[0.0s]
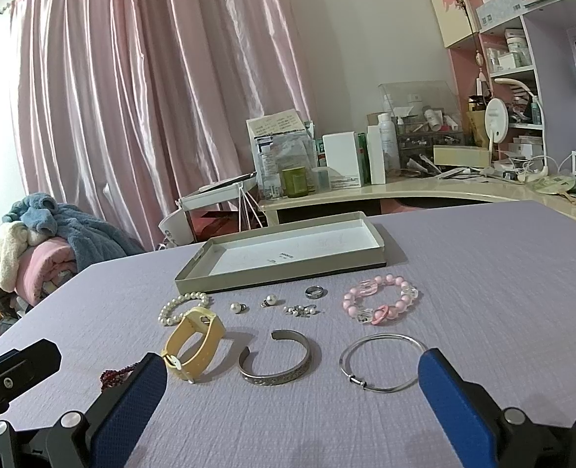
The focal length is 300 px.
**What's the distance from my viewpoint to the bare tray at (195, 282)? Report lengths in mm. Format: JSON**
{"result_mm": 409}

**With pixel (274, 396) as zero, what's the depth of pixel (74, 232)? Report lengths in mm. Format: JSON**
{"result_mm": 800}

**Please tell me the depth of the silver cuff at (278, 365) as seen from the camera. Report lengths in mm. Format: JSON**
{"result_mm": 248}

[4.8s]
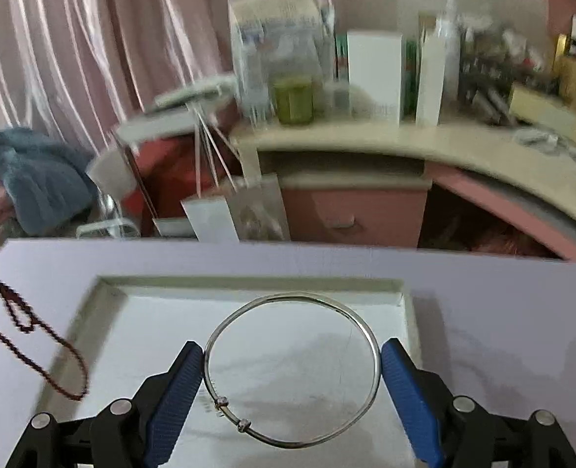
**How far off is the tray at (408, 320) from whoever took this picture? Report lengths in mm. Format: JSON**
{"result_mm": 204}

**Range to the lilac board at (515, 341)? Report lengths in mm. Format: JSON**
{"result_mm": 183}

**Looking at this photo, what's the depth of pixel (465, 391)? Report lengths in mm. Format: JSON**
{"result_mm": 164}

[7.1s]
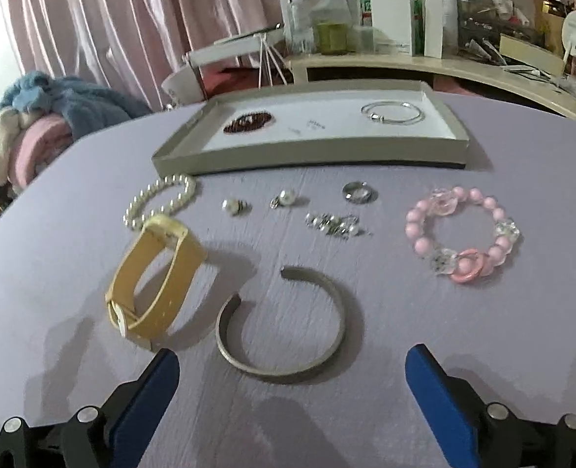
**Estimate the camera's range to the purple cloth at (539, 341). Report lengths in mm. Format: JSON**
{"result_mm": 114}

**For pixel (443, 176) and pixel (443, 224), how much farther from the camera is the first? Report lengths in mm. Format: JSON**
{"result_mm": 40}

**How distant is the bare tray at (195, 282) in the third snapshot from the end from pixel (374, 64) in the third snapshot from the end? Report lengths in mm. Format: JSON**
{"result_mm": 1222}

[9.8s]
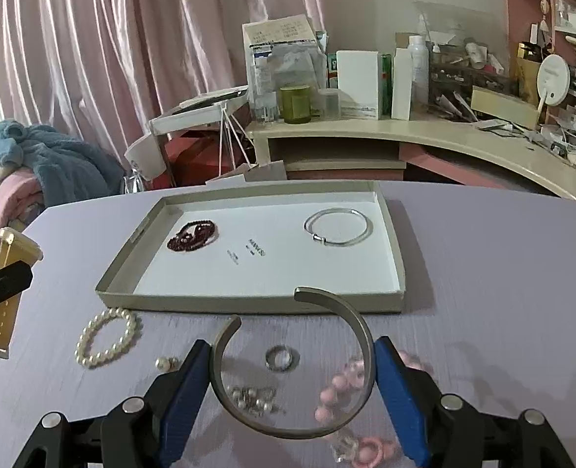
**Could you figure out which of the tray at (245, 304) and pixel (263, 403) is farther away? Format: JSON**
{"result": "tray at (245, 304)"}

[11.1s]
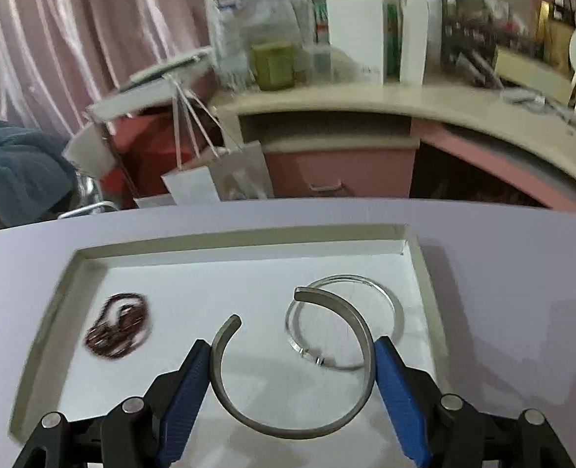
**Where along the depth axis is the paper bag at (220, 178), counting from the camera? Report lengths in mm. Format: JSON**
{"result_mm": 540}

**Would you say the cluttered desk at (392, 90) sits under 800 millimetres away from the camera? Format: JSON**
{"result": true}

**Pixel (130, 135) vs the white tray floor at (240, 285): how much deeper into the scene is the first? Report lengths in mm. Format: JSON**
{"result_mm": 388}

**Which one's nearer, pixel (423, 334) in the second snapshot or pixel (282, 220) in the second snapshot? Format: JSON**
{"result": "pixel (423, 334) in the second snapshot"}

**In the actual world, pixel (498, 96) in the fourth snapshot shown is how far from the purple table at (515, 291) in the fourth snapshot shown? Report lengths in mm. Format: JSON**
{"result_mm": 756}

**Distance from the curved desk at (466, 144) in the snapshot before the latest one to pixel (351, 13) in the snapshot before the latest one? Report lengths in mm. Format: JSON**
{"result_mm": 637}

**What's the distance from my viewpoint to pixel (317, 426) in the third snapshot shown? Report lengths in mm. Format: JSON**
{"result_mm": 112}

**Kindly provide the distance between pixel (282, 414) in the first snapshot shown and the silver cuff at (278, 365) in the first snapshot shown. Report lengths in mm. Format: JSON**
{"result_mm": 57}

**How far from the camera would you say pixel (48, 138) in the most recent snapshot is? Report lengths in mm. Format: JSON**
{"result_mm": 837}

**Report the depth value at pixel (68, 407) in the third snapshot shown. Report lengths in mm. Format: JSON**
{"result_mm": 128}

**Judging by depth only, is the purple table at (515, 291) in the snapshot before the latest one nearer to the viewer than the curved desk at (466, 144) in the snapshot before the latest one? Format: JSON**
{"result": true}

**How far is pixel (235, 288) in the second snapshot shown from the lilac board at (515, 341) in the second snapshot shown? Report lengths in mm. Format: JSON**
{"result_mm": 244}

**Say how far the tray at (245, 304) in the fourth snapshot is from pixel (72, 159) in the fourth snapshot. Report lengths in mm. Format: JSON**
{"result_mm": 1123}

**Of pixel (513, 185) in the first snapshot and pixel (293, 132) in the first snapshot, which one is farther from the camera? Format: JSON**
{"result": "pixel (293, 132) in the first snapshot"}

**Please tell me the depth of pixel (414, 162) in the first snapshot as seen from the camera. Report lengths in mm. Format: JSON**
{"result_mm": 1027}

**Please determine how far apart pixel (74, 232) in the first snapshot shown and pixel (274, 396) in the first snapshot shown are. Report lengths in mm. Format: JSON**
{"result_mm": 1184}

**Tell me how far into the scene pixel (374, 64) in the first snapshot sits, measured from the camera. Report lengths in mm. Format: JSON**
{"result_mm": 1154}

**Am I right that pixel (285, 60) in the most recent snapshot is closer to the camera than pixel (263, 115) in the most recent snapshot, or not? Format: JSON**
{"result": true}

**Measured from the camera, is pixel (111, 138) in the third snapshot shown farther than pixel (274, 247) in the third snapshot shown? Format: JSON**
{"result": true}

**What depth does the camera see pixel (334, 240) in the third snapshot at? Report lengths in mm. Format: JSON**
{"result_mm": 192}

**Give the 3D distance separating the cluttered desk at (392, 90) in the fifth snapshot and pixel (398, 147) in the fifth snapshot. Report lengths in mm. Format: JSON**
{"result_mm": 119}

